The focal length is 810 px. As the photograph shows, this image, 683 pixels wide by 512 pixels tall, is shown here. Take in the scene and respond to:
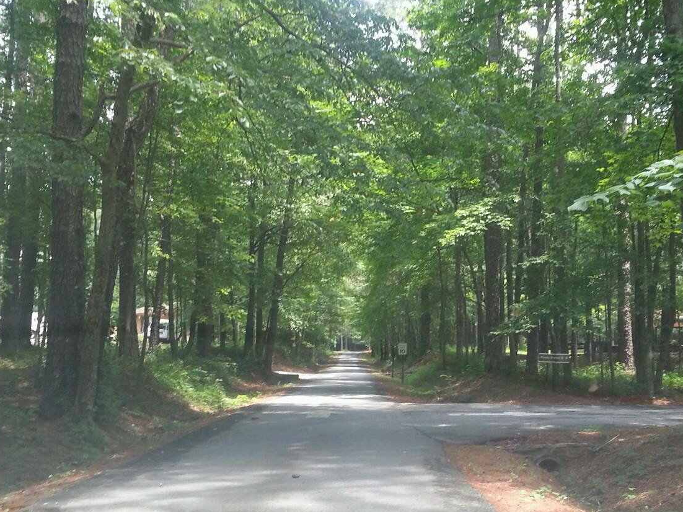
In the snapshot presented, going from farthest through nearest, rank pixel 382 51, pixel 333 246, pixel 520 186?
pixel 333 246 > pixel 520 186 > pixel 382 51

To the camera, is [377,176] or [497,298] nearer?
[377,176]

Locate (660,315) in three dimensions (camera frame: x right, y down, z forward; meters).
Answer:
(14.73, 2.73, 36.76)

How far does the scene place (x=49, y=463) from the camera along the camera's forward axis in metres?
12.8

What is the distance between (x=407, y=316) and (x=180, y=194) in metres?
31.9

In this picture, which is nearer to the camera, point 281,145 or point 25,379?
point 281,145

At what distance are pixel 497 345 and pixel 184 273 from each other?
12372 mm

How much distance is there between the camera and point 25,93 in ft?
61.9

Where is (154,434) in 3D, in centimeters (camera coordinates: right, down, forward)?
(-403, 385, 1747)

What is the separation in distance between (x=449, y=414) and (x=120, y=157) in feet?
33.4

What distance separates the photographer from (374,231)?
28999mm

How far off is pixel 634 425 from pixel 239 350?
106 ft

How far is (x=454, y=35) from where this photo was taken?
1929 cm

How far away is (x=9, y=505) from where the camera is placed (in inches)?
382

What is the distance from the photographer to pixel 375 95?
15399 mm

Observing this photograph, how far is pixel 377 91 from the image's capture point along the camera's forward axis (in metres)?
15.1

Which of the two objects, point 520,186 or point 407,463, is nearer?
point 407,463

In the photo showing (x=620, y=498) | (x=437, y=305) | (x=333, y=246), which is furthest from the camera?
(x=437, y=305)

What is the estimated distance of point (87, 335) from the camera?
16230 mm

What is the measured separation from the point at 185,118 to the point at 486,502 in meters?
14.0

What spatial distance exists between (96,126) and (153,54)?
284 inches

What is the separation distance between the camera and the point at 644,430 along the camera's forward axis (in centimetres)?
1425

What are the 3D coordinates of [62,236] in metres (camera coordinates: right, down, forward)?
(-5.43, -0.37, 16.03)
